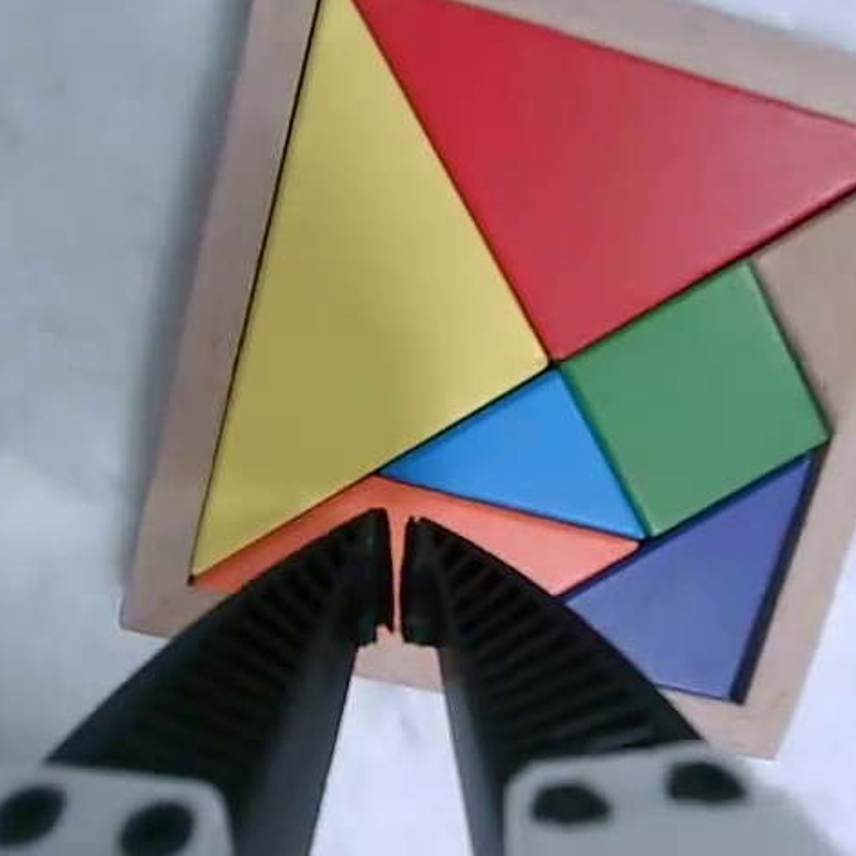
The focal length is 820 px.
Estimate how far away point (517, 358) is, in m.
0.132
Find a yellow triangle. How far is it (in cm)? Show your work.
Position in the image: (386, 329)
Endpoints: (259, 276), (537, 341)
Apparent size = sqrt((537 - 259)^2 + (341 - 276)^2) = 285 px
True size ≈ 4.5 cm
Distance = focal length * true size / apparent size = 820 * 4.5 / 285 = 12.9 cm
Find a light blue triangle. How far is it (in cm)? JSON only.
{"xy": [527, 455], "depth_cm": 13.4}
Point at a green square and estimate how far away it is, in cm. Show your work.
Position in the image: (696, 402)
Endpoints: (605, 450), (787, 347)
Apparent size = sqrt((787 - 605)^2 + (450 - 347)^2) = 209 px
True size ≈ 3.4 cm
Distance = focal length * true size / apparent size = 820 * 3.4 / 209 = 13.3 cm
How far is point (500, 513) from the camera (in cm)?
13.6
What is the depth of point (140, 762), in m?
0.079
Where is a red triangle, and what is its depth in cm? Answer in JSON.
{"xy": [617, 175], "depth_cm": 12.9}
